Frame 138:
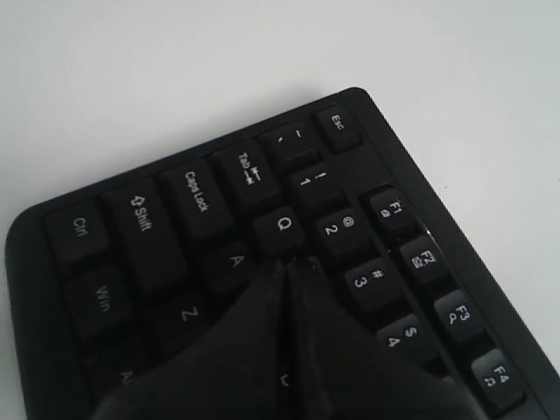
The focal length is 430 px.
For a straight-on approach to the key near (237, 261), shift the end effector 0.014 metres left and 0.007 metres up.
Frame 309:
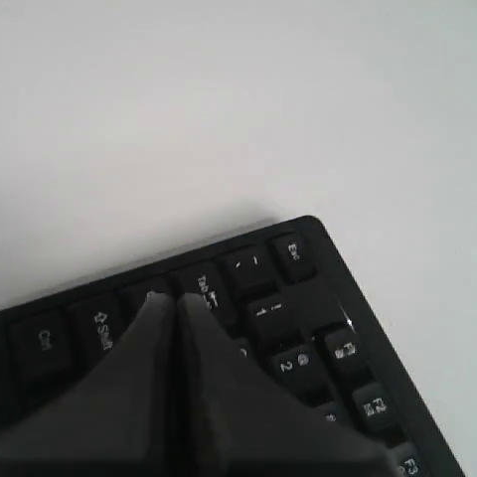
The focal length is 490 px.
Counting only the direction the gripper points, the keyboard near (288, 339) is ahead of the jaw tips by 0.043 metres.
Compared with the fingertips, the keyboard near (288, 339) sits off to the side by 0.040 metres right.
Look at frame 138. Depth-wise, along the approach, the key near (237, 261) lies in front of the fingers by 0.018 metres.
